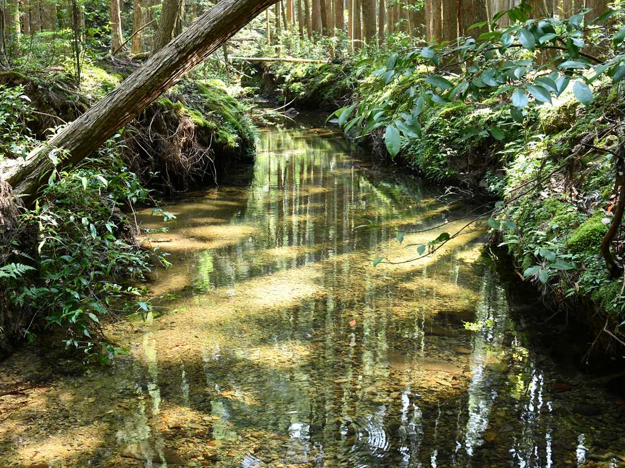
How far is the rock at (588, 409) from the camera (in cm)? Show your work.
Edge pixels: (573, 408), (601, 411)
Actual size ≈ 20.1 cm
Apparent size = √((601 - 573)² + (411 - 408)²) = 28 px
Focal length ≈ 550 px
Depth = focal length · actual size / apparent size = 550 · 20.1 / 28 = 394.8 cm
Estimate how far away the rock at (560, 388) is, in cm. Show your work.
Edge pixels: (548, 388), (571, 386)
Actual size ≈ 17.4 cm
Apparent size = √((571 - 548)² + (388 - 386)²) = 23 px
Depth = focal length · actual size / apparent size = 550 · 17.4 / 23 = 416.1 cm
